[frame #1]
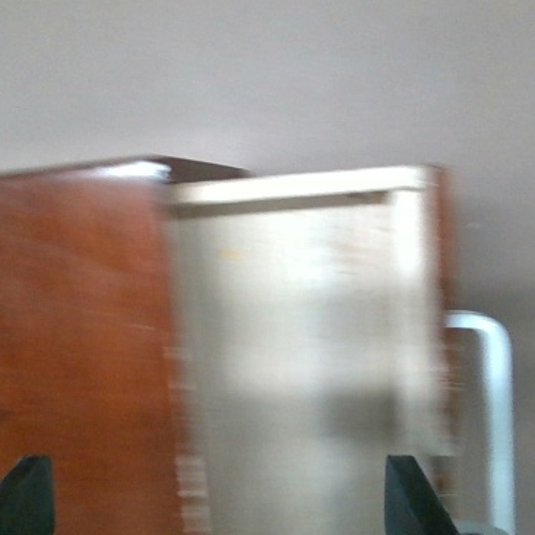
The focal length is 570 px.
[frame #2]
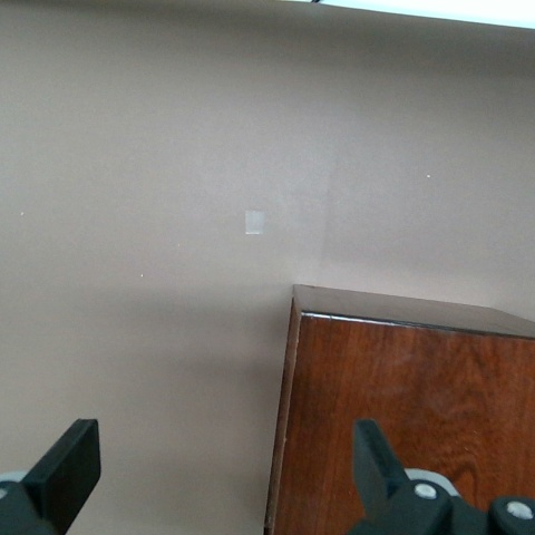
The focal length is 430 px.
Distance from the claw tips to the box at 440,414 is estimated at 264 millimetres.
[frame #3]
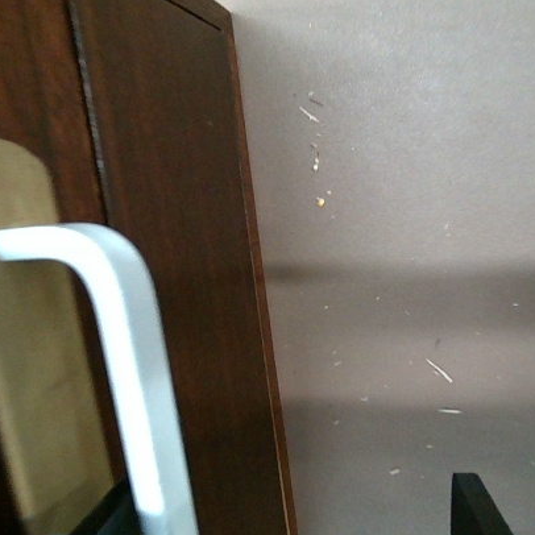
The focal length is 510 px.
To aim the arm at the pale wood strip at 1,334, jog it 68 millimetres left and 58 millimetres up.
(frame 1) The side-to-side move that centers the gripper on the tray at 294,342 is 33 millimetres right.
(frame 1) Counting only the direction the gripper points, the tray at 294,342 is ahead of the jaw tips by 167 millimetres.
